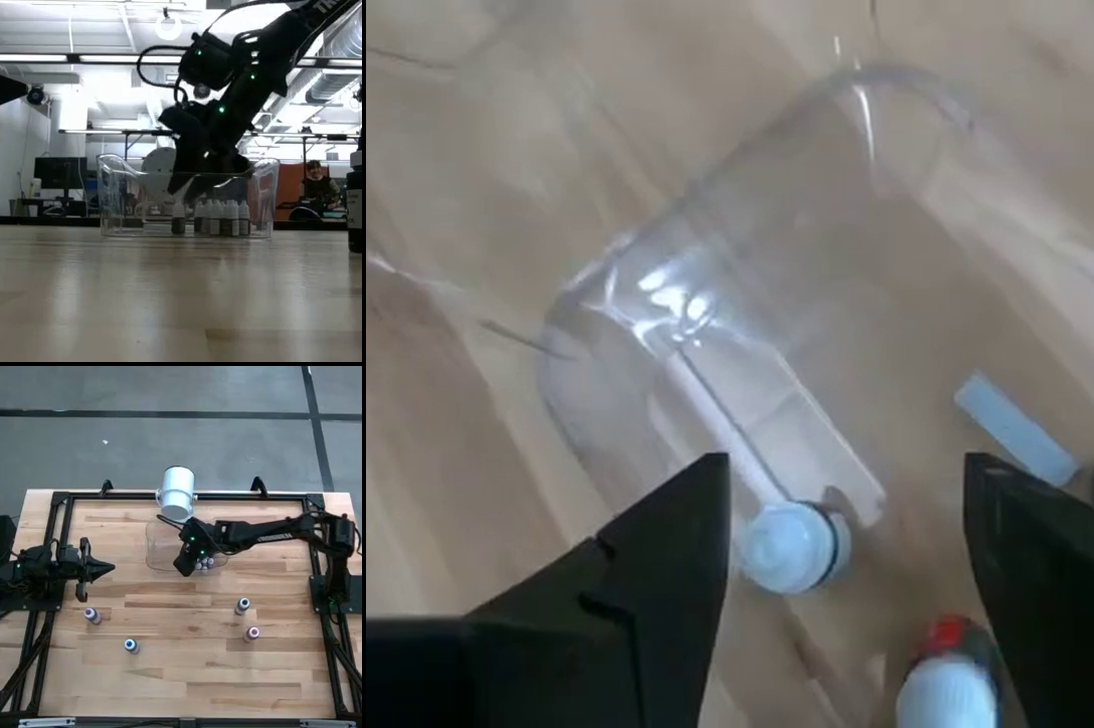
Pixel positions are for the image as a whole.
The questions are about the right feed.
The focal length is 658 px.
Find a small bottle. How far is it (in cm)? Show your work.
Location: (791, 546)
Edge pixels: (795, 502), (795, 593)
Size in the image = 593 - 502 = 91 px
Real size ≈ 1.7 cm
Distance from the camera = focal length · real size / size in the image = 658 · 1.7 / 91 = 12.3 cm
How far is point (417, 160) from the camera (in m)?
0.22
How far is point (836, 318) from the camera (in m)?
0.18
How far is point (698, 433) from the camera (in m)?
0.18
